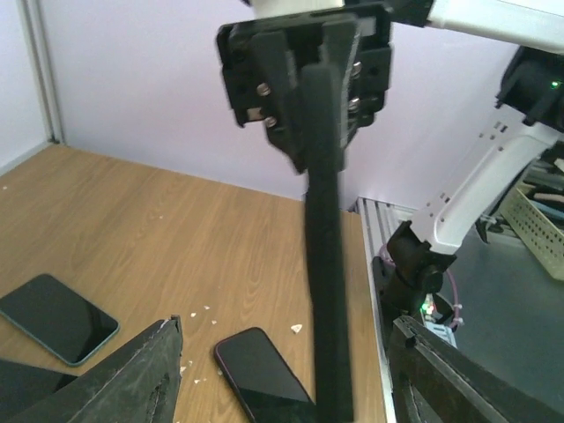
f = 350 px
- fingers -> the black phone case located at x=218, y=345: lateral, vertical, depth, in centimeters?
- left: 8.2 cm, then down: 27.2 cm, then forward: 25.8 cm
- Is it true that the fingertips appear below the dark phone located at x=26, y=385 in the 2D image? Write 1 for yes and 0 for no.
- 0
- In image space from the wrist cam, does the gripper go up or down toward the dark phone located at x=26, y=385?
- down
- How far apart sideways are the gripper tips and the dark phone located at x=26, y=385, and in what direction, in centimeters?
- left: 27.3 cm
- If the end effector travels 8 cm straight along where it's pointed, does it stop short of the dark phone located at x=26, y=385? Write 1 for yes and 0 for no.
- 1
